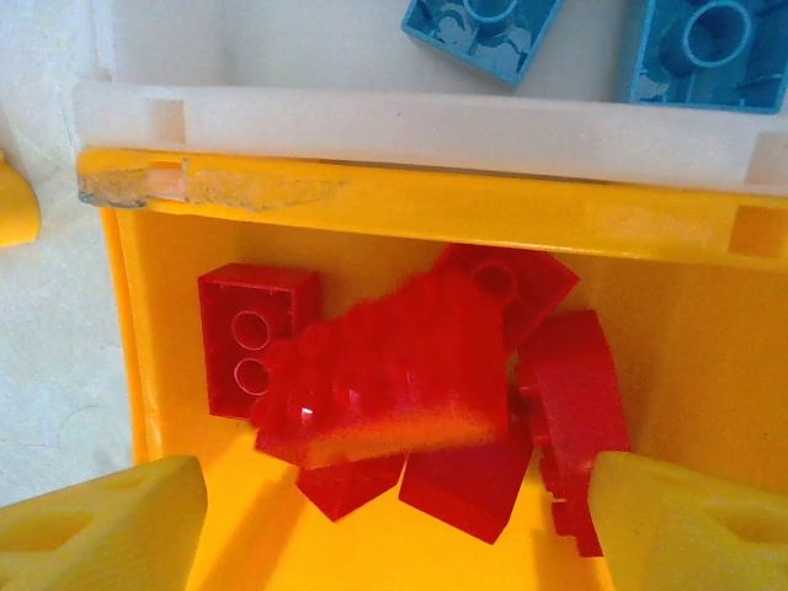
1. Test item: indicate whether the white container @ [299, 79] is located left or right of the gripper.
left
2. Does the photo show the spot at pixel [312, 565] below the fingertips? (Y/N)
Y
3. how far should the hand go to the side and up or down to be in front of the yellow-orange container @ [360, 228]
left 0in, then up 2in
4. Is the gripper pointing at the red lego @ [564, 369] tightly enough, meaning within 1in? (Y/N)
N
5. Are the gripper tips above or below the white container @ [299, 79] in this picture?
below
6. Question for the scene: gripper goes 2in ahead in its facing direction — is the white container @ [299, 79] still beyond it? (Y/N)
Y
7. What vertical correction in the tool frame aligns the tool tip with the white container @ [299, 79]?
up 3in
